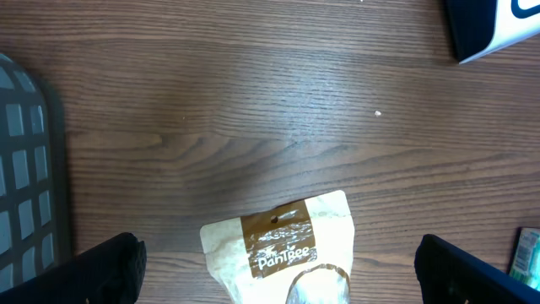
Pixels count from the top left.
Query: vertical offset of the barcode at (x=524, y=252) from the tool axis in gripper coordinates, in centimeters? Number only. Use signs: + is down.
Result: 15.9
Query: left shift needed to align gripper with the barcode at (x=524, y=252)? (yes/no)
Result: No.
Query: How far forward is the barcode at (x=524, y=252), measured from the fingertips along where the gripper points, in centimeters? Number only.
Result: 15.2
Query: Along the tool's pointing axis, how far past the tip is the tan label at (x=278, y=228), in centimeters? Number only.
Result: 14.2
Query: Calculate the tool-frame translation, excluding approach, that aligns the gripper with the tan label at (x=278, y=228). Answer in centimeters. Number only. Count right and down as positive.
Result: (0.9, 11.6)
